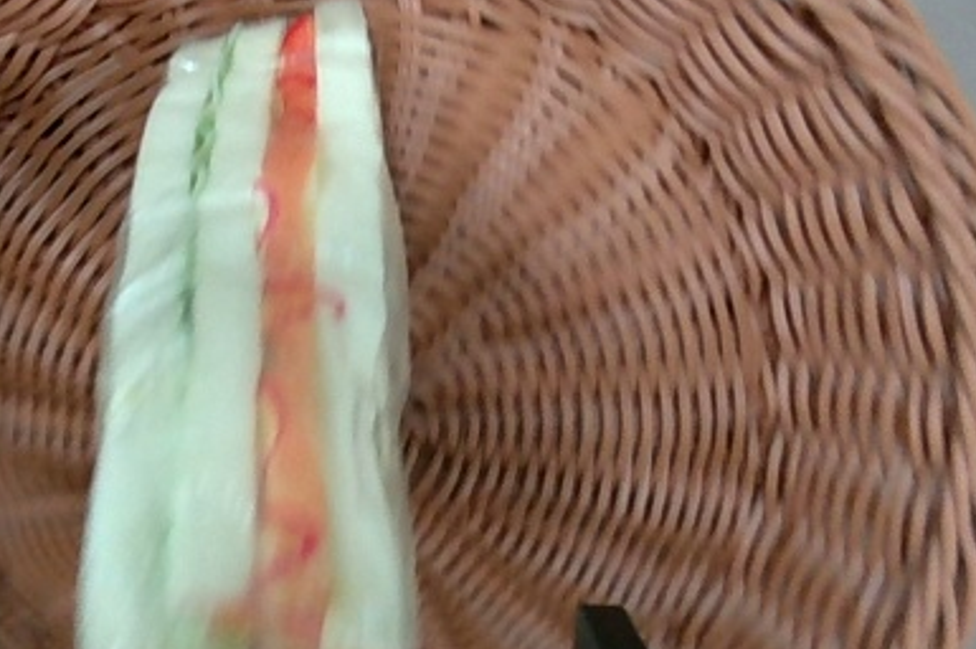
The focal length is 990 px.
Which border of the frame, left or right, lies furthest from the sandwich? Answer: right
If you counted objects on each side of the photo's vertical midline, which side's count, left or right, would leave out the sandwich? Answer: right
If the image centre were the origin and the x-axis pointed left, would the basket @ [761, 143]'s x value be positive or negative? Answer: negative
